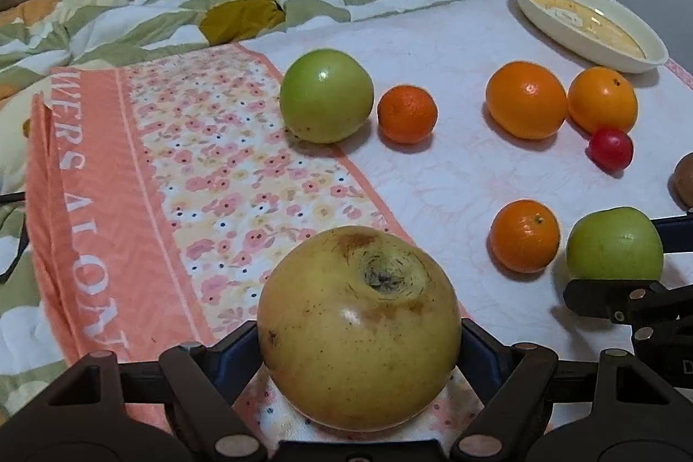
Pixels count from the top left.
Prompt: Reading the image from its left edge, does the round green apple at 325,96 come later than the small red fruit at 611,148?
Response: no

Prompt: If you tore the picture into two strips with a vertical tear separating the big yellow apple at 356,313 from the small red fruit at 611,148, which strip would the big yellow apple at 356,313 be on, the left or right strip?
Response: left

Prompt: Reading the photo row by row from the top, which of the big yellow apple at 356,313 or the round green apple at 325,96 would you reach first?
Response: the round green apple

